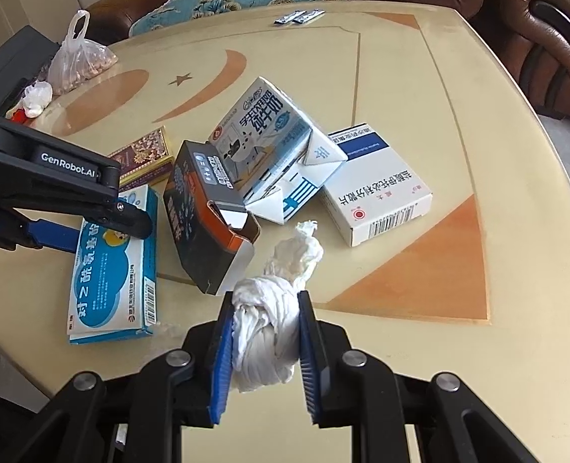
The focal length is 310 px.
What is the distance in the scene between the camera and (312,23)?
0.44 meters

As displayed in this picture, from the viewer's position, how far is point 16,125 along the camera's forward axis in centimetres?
8.0

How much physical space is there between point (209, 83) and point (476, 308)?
0.38 m

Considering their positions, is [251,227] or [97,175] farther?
[251,227]

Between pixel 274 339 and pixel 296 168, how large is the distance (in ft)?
0.34

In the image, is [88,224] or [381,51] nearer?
[88,224]

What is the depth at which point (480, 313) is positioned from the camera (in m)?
0.15

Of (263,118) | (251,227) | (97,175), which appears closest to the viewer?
(97,175)

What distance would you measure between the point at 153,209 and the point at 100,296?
74 mm

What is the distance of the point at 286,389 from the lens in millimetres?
147

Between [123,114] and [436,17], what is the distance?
0.57 metres

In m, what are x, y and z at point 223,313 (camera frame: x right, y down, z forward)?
(-0.020, 0.027, 0.098)

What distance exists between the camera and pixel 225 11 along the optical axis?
2.981ft

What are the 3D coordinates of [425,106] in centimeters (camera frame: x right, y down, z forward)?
(14.0, -12.1, 26.5)

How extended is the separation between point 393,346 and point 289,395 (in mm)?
61

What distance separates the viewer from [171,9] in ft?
3.27

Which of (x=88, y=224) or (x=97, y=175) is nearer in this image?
(x=97, y=175)

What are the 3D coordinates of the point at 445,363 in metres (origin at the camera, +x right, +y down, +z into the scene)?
(0.087, 0.071, 0.140)

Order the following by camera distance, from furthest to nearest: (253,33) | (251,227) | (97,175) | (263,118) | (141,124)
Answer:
1. (253,33)
2. (141,124)
3. (263,118)
4. (251,227)
5. (97,175)

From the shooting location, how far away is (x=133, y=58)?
52.5 centimetres

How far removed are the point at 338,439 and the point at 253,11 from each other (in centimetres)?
73.2

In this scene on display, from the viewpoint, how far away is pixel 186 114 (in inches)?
12.60

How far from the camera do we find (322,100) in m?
0.29
